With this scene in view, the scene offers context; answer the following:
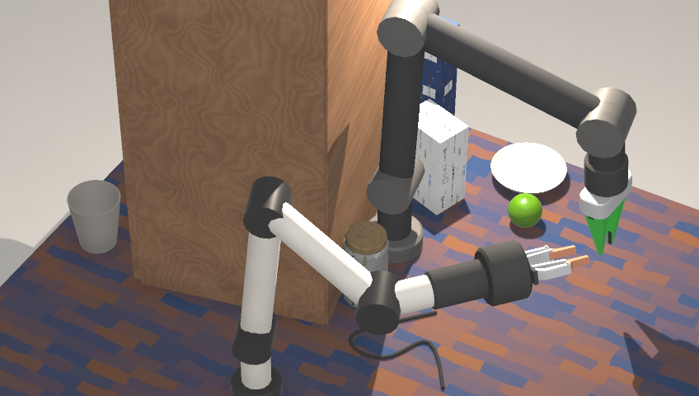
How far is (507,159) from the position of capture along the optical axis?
349.5 centimetres

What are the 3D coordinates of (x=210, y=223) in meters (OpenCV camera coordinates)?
(-0.213, 0.039, 3.147)

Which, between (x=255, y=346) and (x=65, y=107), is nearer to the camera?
(x=255, y=346)

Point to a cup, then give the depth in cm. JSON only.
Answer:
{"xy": [95, 214], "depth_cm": 326.5}

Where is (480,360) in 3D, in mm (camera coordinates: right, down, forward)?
(203, 250, 3169)

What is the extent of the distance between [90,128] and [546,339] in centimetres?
169.8

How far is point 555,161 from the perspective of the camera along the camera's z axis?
348.6cm

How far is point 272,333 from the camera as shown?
9.889 ft

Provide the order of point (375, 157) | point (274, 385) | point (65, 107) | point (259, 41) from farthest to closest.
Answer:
point (65, 107)
point (375, 157)
point (274, 385)
point (259, 41)

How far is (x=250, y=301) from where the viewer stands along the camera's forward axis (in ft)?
9.679

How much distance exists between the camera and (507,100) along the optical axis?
468.2 cm

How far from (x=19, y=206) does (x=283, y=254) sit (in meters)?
1.404

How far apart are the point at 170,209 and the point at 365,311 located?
20.71 inches

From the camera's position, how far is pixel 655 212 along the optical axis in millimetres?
3418

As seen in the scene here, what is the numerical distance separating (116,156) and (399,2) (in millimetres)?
1631

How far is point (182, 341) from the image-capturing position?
3194 mm

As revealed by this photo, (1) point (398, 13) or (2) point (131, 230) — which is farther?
(2) point (131, 230)

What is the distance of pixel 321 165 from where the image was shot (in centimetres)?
299.6
